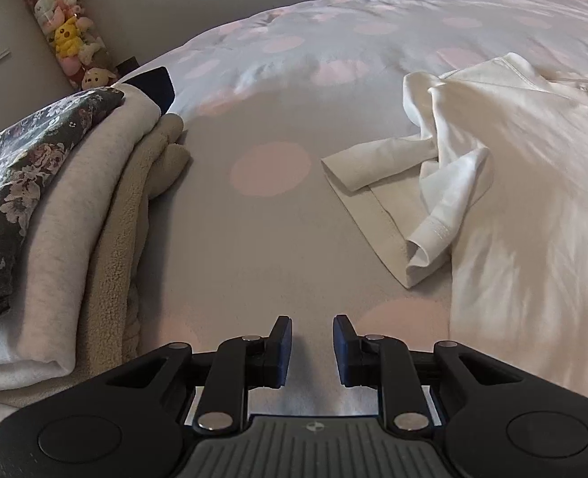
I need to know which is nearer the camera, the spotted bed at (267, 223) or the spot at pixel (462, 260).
spot at pixel (462, 260)
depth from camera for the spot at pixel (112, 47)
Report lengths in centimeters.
141.3
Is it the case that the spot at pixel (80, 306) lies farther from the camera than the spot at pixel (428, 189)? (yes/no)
no
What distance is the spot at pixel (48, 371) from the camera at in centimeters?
14.2
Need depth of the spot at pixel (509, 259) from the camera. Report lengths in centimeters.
16.6
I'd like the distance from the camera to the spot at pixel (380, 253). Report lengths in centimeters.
19.6
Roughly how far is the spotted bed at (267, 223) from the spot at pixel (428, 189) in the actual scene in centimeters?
11.2
